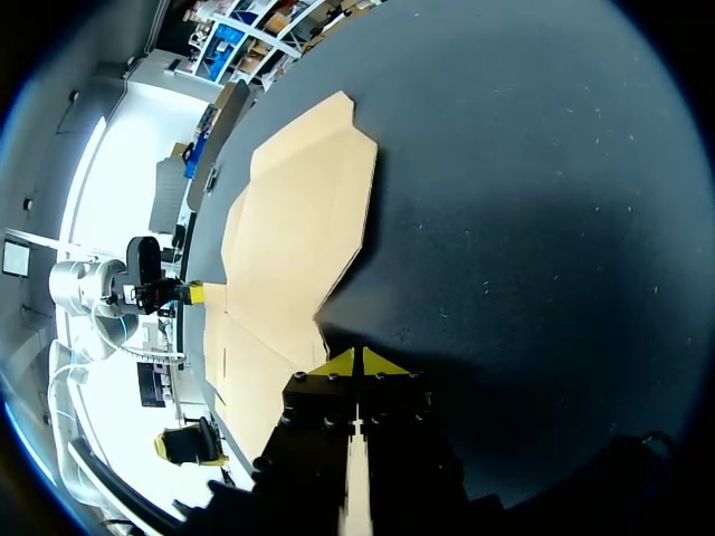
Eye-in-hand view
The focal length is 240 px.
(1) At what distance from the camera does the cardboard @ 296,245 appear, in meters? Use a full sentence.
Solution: Along the camera's viewing axis, the cardboard @ 296,245 is 0.167 meters out.
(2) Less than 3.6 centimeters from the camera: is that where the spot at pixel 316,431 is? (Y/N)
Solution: N
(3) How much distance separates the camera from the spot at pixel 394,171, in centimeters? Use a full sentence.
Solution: The spot at pixel 394,171 appears at a camera distance of 11.8 centimeters.
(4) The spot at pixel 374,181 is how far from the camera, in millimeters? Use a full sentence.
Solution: From where the picture was taken, the spot at pixel 374,181 is about 127 millimeters away.
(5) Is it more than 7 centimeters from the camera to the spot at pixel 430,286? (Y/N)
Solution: Y
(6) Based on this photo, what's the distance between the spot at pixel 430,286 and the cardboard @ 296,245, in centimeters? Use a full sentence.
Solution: The segment joining the spot at pixel 430,286 and the cardboard @ 296,245 has a length of 10.6 centimeters.
